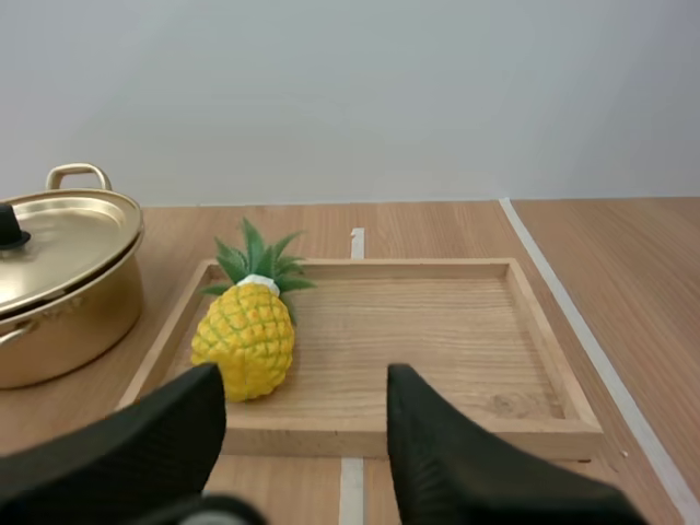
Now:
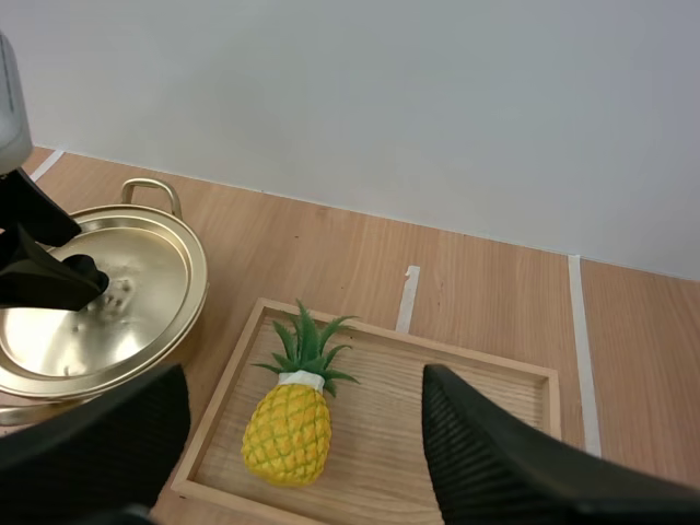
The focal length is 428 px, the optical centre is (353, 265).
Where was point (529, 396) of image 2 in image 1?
[497, 288]
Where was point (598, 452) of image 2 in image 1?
[581, 320]
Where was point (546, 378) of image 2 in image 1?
[507, 267]
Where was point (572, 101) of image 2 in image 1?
[449, 37]
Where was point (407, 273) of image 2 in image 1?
[352, 234]
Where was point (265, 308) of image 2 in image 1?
[210, 266]
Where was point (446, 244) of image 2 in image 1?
[384, 210]
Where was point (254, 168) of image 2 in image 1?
[188, 180]
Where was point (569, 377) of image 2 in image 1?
[531, 274]
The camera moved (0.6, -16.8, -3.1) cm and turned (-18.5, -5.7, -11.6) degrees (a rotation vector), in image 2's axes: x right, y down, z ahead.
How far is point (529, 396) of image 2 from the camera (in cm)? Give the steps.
Match in image 1: (497, 288)
Lens distortion: small
Without the rotation = (497, 288) rotated by (18.5, 5.7, 11.6) degrees = (557, 182)
Shift in y = 182 − 396 = -214 px
Pixels from centre = 182 − 265 = -83 px
Depth = (focal length × move down − pixels from centre × move ahead) ÷ shift = (428 × (-16.8) − (-83) × (-3.1)) ÷ (-214) = (-7190.4 − 257.3) ÷ (-214) = -7447.7 ÷ (-214) = 34.8 cm
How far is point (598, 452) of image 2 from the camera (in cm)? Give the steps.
Match in image 1: (581, 320)
Lens distortion: small
Without the rotation = (581, 320) rotated by (18.5, 5.7, 11.6) degrees = (634, 233)
Shift in y = 233 − 452 = -219 px
Pixels from centre = 233 − 265 = -32 px
Depth = (focal length × move down − pixels from centre × move ahead) ÷ shift = (428 × (-16.8) − (-32) × (-3.1)) ÷ (-219) = (-7190.4 − 99.2) ÷ (-219) = -7289.6 ÷ (-219) = 33.3 cm
